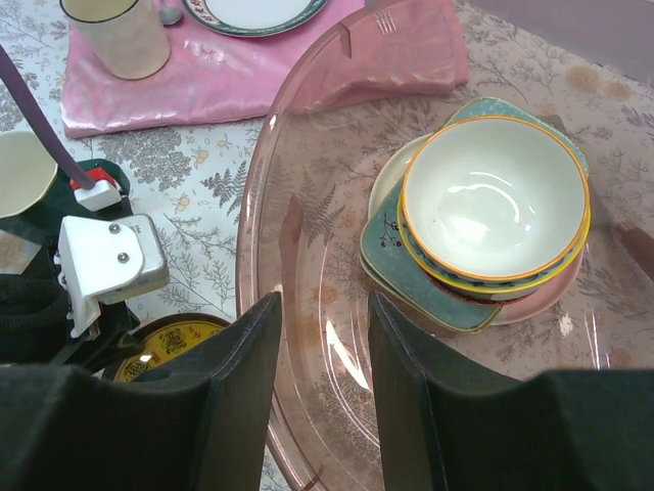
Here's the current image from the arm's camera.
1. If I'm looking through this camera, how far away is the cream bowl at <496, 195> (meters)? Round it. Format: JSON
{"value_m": 0.26}
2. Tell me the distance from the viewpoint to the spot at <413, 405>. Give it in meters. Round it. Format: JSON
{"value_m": 0.07}
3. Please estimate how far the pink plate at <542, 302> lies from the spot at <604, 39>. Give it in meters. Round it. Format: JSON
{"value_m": 0.35}
